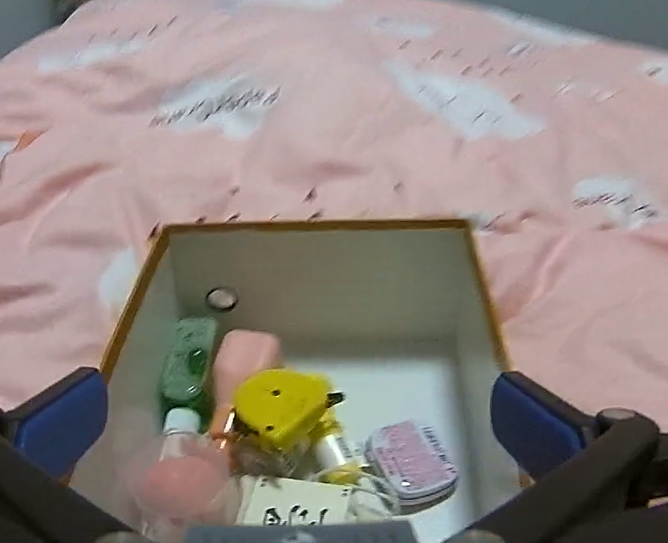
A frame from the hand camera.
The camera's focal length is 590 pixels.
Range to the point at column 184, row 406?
Close to 389mm.
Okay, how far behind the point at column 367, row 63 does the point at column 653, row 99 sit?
That's about 174mm.
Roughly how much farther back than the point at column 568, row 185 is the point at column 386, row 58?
I'd say 138mm.
